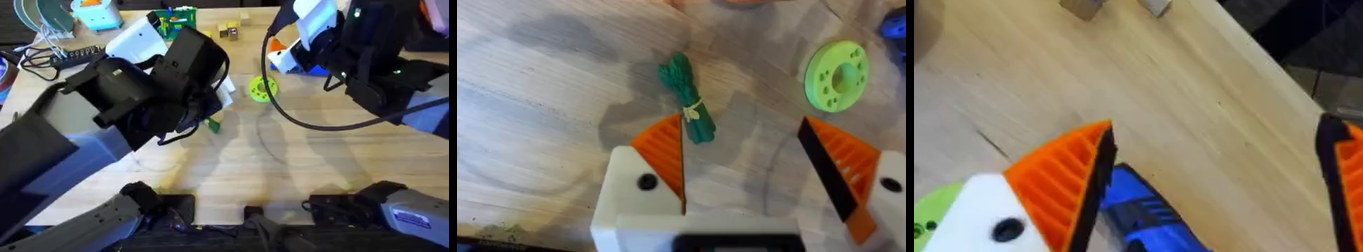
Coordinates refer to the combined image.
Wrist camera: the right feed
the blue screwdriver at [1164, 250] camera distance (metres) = 0.328
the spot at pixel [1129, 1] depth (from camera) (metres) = 0.463
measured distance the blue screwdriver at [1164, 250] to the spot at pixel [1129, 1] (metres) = 0.264
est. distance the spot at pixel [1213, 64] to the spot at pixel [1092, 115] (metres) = 0.165
